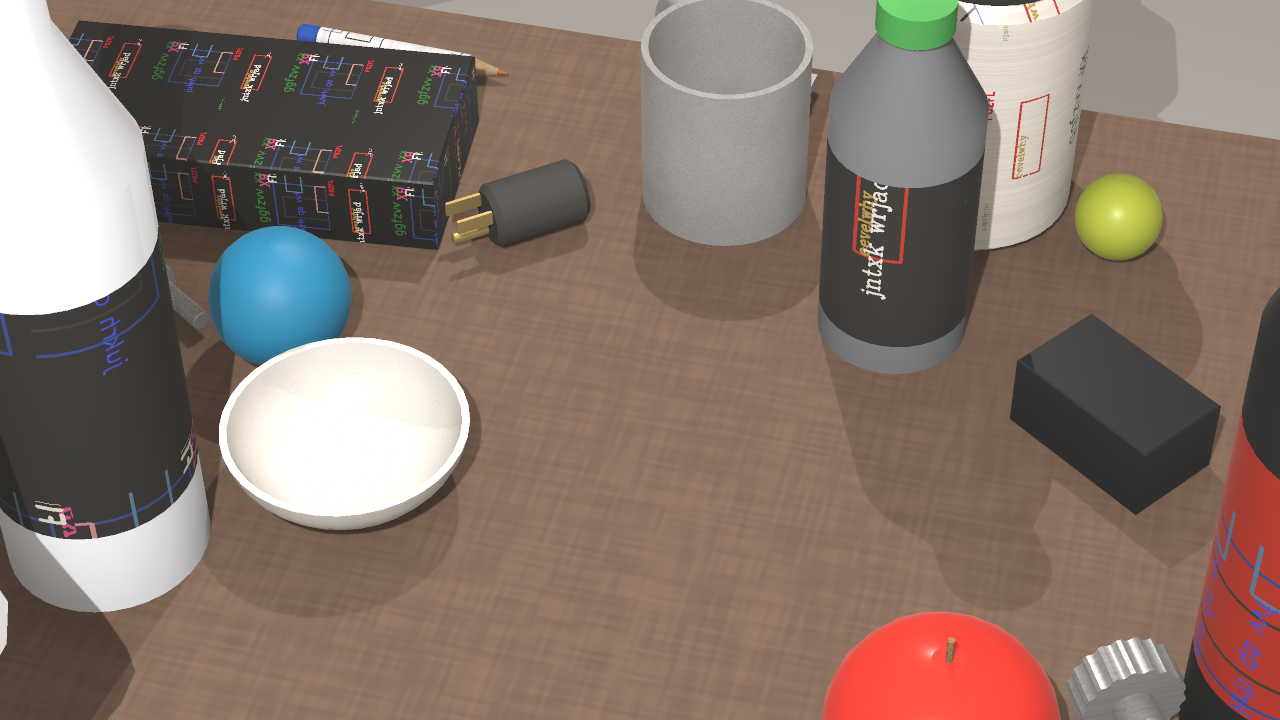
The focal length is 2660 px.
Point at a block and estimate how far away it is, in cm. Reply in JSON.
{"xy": [1114, 413], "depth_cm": 100.5}
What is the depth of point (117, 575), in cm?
97.0
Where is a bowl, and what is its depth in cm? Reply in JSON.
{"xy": [344, 432], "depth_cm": 104.1}
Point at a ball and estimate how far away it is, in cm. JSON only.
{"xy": [1118, 216], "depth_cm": 109.1}
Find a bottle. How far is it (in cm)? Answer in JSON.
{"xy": [902, 193], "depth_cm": 100.3}
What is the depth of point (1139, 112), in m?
2.254
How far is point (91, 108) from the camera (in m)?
0.856
